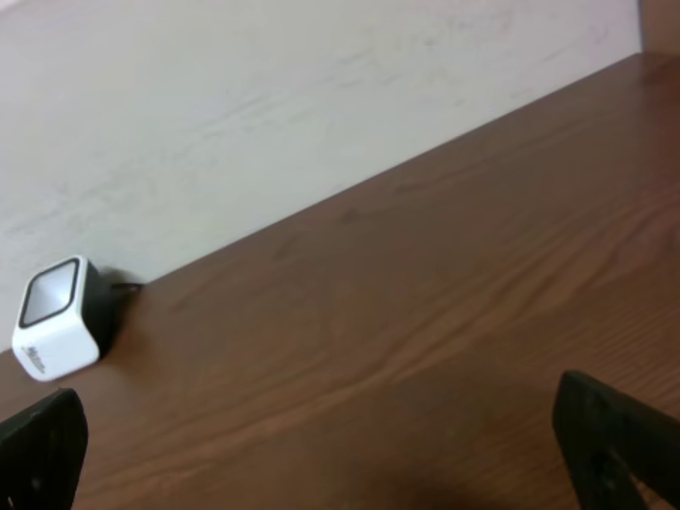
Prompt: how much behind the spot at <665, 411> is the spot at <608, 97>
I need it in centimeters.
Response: approximately 32.7 cm

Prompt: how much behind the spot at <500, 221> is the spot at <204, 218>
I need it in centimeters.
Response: approximately 15.6 cm

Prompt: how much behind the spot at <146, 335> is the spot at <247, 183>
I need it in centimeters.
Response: approximately 8.6 cm

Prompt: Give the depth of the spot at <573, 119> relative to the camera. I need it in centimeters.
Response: approximately 55.5 cm

